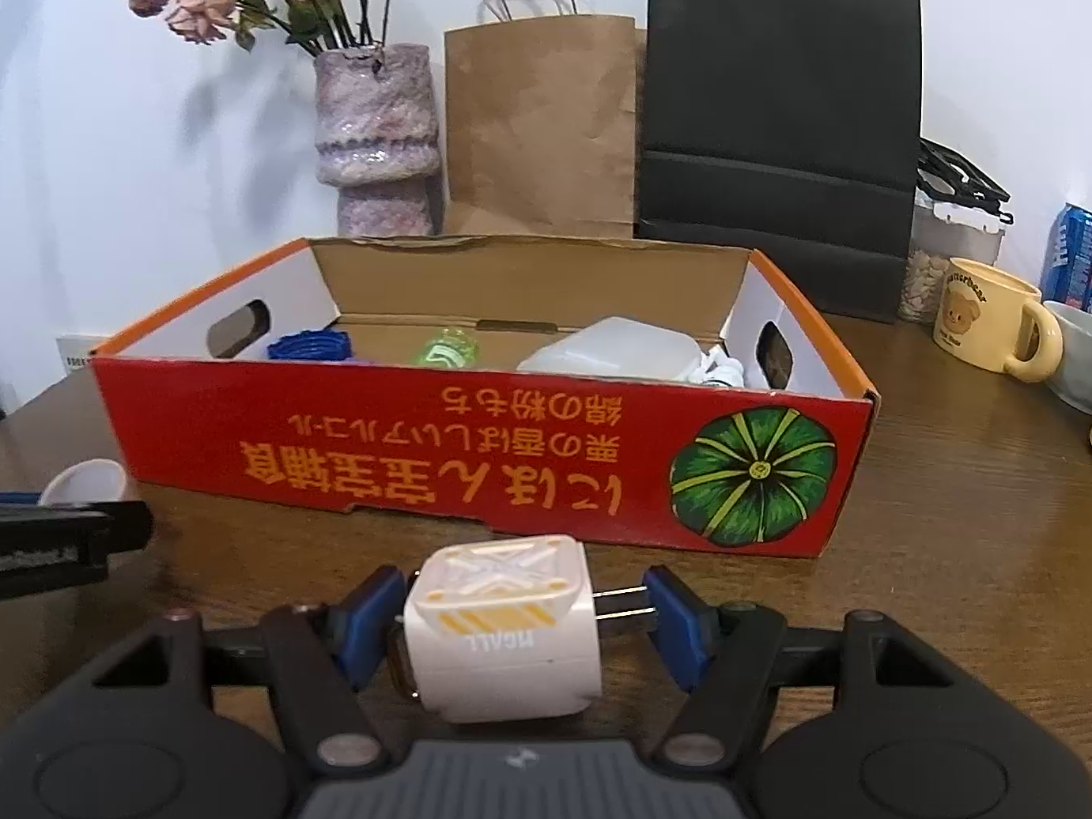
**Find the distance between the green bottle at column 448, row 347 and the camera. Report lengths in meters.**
0.314 meters.

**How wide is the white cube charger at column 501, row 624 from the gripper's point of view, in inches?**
1.6 inches.

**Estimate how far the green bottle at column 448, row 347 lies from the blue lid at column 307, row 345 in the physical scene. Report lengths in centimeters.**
10.7 centimeters.

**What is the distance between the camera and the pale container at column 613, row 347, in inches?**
10.7 inches.

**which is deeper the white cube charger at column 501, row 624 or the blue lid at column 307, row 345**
The blue lid.

